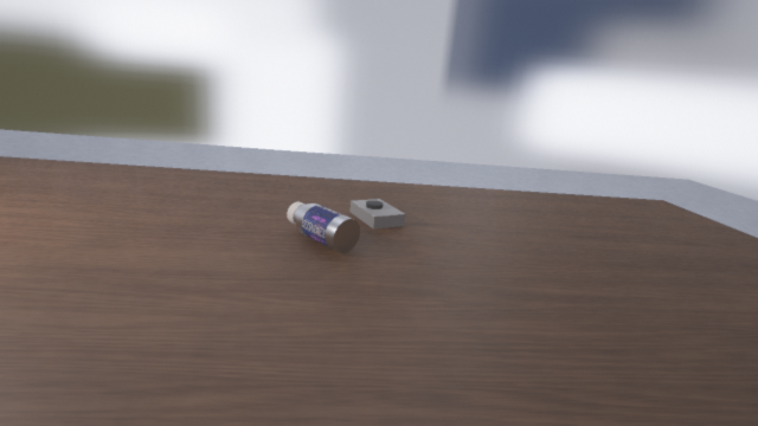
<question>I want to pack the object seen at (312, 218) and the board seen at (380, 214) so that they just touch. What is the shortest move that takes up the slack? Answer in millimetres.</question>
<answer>68</answer>
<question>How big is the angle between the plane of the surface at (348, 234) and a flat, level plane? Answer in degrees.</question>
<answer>90</answer>
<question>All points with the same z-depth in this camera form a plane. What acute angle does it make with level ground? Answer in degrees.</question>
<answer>72</answer>
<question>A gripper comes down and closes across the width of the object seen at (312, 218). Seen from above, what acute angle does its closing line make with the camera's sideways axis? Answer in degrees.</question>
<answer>47</answer>
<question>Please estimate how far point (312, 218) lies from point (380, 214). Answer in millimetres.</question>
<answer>122</answer>
